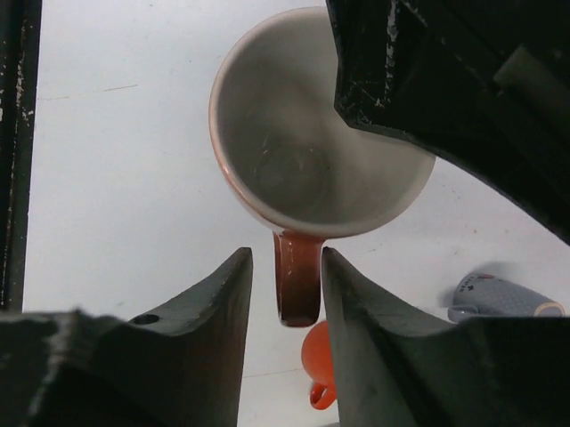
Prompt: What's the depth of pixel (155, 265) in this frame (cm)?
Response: Approx. 30.1 centimetres

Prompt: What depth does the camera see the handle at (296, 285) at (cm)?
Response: Approx. 12.9 centimetres

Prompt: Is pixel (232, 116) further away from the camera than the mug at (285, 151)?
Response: No

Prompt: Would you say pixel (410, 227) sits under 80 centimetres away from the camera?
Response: Yes

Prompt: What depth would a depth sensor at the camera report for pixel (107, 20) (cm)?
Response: Approx. 28.8 centimetres

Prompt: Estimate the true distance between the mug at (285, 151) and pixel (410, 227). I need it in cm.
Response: Approx. 27.0 centimetres

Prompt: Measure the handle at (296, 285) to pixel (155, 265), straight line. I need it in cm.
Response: Approx. 21.0 centimetres

